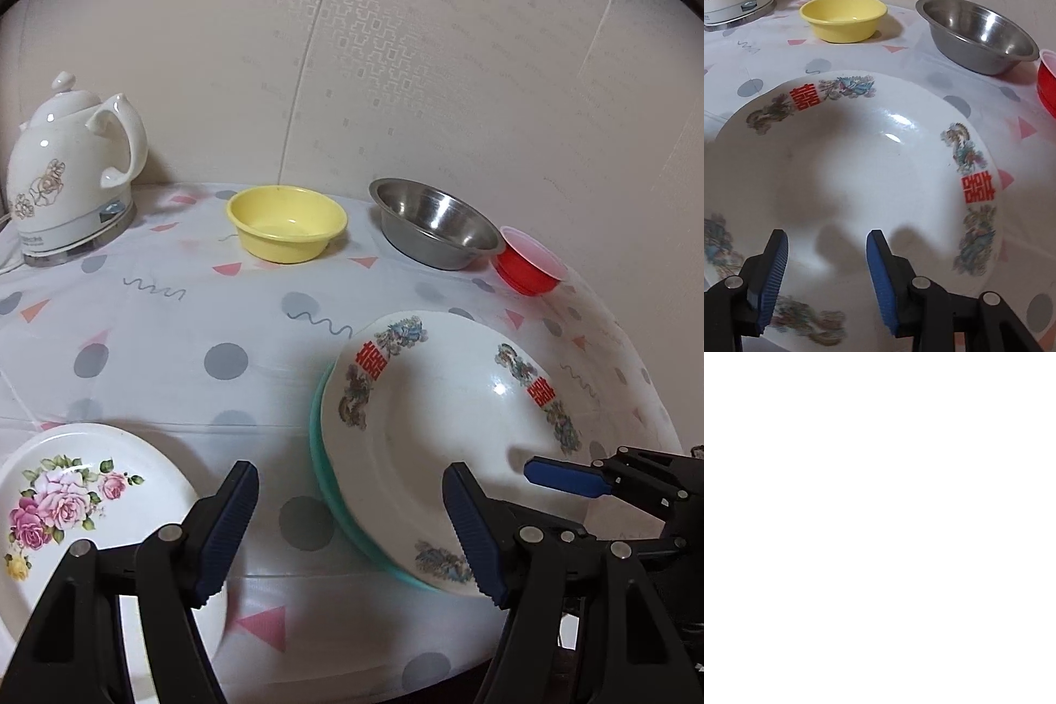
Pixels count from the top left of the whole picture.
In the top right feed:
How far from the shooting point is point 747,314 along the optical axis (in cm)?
5.5

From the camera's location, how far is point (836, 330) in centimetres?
10.3

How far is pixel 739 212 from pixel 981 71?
0.969 ft

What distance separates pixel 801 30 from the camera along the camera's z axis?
299mm

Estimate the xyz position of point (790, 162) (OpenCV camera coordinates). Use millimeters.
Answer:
(-66, -10, 173)

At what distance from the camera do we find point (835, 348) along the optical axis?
0.094 metres

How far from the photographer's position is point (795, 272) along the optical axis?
131 millimetres

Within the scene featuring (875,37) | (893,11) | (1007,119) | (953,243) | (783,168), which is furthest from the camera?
(893,11)

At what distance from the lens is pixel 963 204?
0.150 metres

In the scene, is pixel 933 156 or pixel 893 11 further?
pixel 893 11

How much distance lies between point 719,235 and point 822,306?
0.237ft

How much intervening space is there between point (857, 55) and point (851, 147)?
0.479 ft

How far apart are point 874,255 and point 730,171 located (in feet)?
0.365

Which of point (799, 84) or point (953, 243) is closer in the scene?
point (953, 243)

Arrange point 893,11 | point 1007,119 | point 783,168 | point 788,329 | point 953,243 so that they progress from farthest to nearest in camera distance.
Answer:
1. point 893,11
2. point 1007,119
3. point 783,168
4. point 953,243
5. point 788,329

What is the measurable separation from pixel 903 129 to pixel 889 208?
62mm

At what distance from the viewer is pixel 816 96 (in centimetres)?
18.4

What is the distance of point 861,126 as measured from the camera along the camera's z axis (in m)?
0.190

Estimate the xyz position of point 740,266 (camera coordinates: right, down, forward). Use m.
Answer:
(-0.074, 0.052, 0.113)

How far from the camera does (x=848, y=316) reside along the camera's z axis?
110mm

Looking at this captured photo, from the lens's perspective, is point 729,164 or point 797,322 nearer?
point 797,322

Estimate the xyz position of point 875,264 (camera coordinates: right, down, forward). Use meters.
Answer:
(-0.001, 0.038, 0.102)

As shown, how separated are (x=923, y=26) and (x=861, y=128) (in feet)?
0.837
